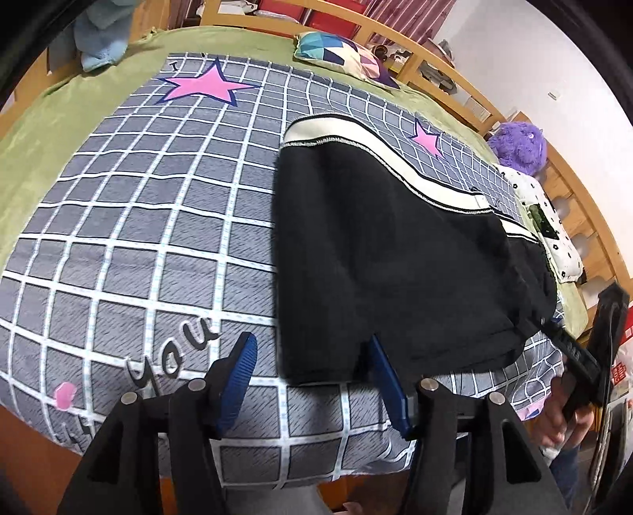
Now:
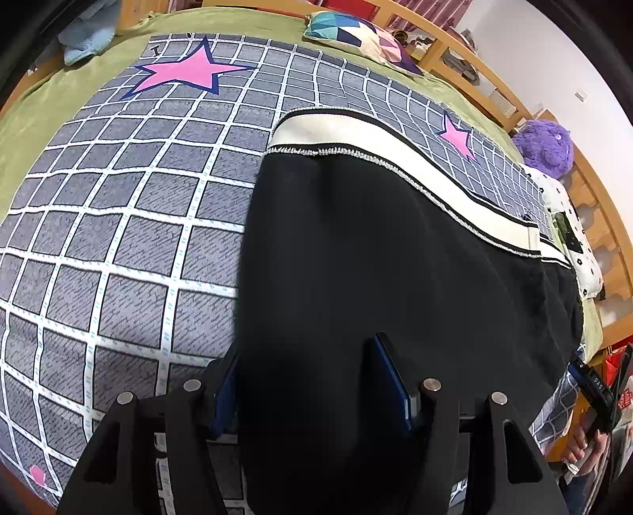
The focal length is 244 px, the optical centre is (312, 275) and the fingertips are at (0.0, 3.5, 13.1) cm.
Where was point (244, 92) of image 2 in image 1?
[257, 106]
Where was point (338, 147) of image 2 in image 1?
[330, 137]
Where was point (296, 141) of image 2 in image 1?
[302, 138]
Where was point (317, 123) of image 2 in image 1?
[317, 127]
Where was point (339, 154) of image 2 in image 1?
[330, 142]
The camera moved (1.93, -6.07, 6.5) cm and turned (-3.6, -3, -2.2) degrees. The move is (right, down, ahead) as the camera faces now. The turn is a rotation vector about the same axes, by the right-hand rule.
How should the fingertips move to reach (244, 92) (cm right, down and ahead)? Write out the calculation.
Same point in image 1: (257, 106)
Lens distortion: too large to triangulate
Depth ≈ 20.7 cm
Right of the camera ≈ -7.6 cm
Down from the camera ≈ -20.2 cm
From the fingertips = (right, down, depth) - fingertips = (-7.6, -20.2, 20.7) - (0.0, 3.5, 13.1) = (-7.6, -23.7, 7.6) cm
If I closed now, would that point be between the fingertips? no
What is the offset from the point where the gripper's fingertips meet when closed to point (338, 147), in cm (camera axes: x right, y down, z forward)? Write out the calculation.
Same point in image 1: (330, 137)
Lens distortion: too large to triangulate
Depth ≈ 15.0 cm
Right of the camera ≈ 1.8 cm
Down from the camera ≈ -8.7 cm
From the fingertips = (right, down, depth) - fingertips = (1.8, -8.7, 15.0) - (0.0, 3.5, 13.1) = (1.8, -12.2, 1.9) cm
If I closed now, would that point be between the fingertips? no
